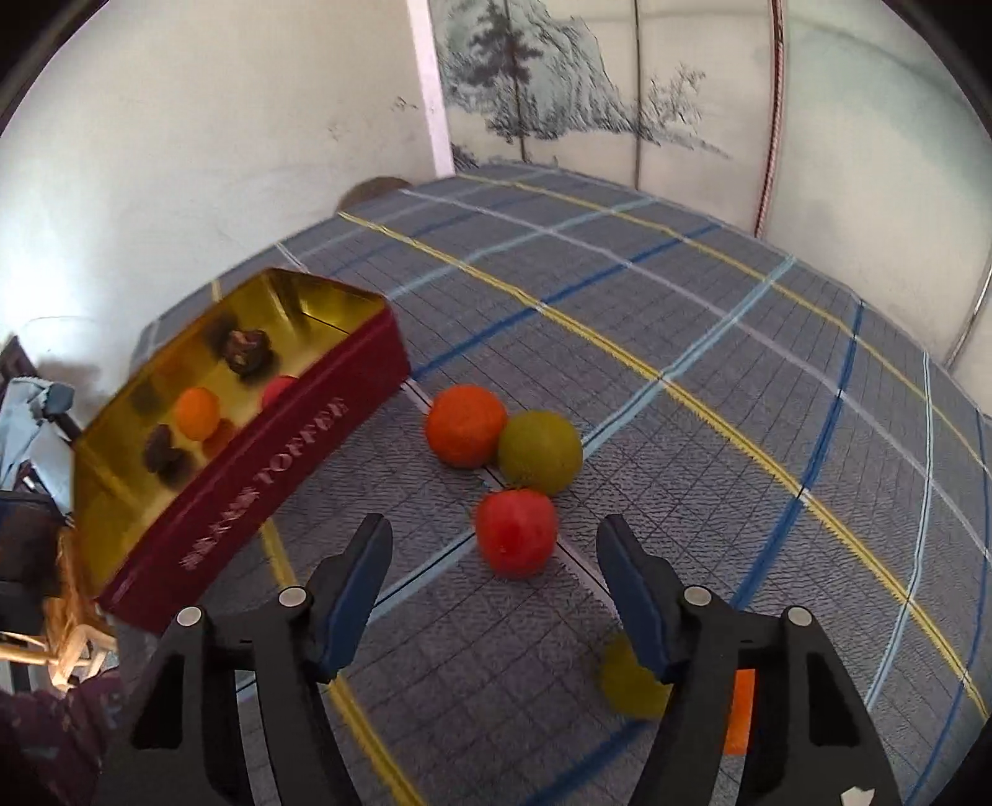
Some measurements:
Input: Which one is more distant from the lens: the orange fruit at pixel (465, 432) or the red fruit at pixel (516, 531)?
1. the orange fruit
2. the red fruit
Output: 1. the orange fruit
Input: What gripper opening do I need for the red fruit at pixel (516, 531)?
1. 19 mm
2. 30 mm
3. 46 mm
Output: 2. 30 mm
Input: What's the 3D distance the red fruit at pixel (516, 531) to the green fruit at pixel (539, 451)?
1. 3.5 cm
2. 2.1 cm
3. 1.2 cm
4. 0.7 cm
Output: 1. 3.5 cm
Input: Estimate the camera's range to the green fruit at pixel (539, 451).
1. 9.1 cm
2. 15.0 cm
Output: 2. 15.0 cm
